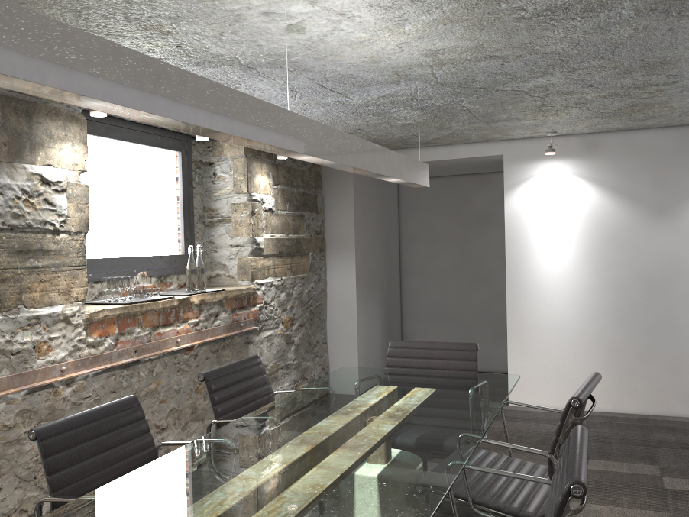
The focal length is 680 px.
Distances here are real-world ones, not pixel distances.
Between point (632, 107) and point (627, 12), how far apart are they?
1.98 metres

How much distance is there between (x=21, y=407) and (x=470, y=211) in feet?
16.4

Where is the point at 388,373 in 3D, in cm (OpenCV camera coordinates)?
(22, 57, 337)

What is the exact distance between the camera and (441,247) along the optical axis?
23.2ft

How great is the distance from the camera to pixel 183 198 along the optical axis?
15.3 ft

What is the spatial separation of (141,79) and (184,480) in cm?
114

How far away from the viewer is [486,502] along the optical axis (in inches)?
93.3

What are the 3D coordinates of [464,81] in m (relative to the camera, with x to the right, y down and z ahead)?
(0.60, -0.88, 3.39)

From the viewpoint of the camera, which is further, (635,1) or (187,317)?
(187,317)

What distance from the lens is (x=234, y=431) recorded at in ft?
7.82

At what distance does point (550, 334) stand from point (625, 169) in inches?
54.7

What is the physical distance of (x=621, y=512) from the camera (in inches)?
132

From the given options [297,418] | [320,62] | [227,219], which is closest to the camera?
[297,418]

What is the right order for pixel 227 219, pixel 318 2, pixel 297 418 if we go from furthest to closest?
pixel 227 219
pixel 297 418
pixel 318 2

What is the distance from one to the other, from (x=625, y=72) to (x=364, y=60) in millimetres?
1326

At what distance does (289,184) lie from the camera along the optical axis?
540cm

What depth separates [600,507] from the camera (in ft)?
11.2

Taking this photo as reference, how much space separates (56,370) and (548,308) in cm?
375

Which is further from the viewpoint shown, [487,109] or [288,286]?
[288,286]

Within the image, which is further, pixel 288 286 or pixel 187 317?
pixel 288 286

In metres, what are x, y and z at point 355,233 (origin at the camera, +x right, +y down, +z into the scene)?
(0.10, -0.22, 5.98)

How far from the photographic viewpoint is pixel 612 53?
295 centimetres

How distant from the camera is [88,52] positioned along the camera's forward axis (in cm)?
116
